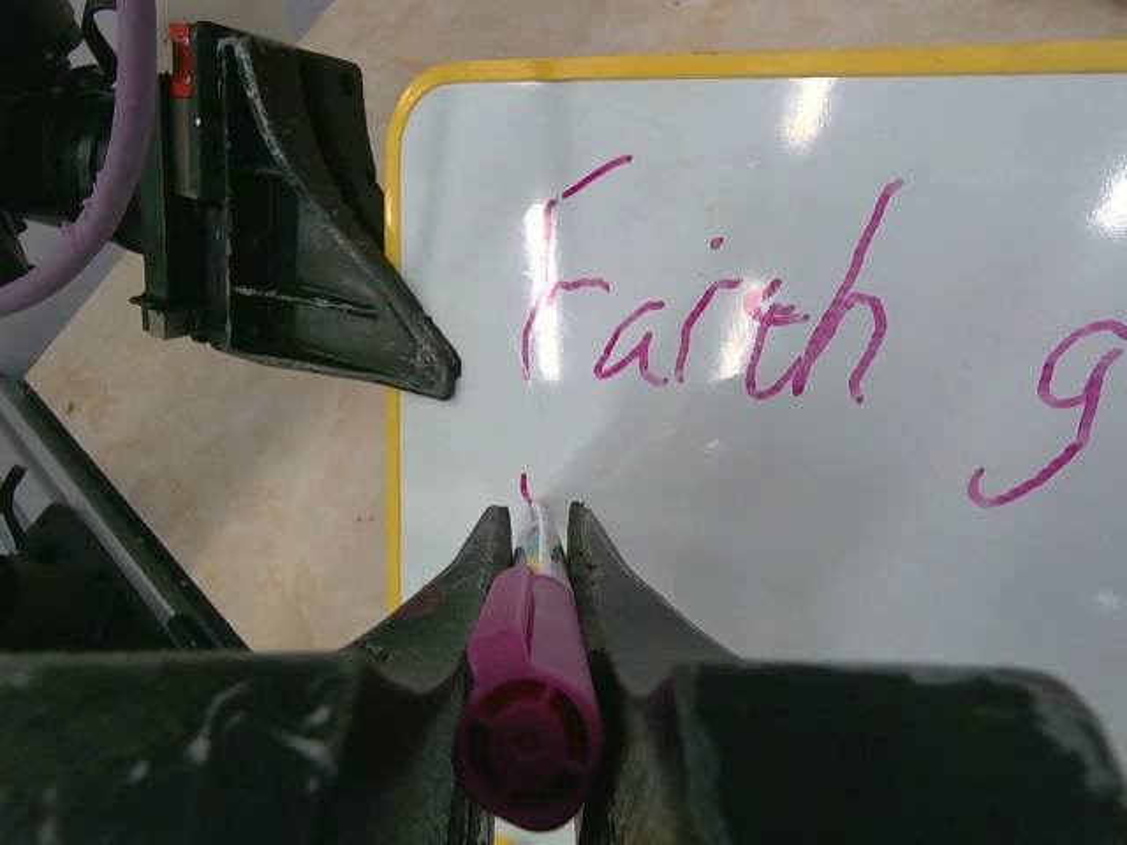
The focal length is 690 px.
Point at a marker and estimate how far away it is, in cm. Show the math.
Pixel: (530, 731)
Edges: (468, 656), (588, 672)
Size in pixels = sqrt((588 - 468)^2 + (672 - 656)^2) = 121 px
Physical size ≈ 1.3 cm
Depth = focal length * physical size / size in pixels = 690 * 1.3 / 121 = 7.4 cm
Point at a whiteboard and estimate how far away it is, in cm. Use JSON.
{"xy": [819, 368], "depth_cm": 17.0}
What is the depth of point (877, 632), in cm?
17.6
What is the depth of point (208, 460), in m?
0.446
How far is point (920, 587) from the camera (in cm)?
16.8
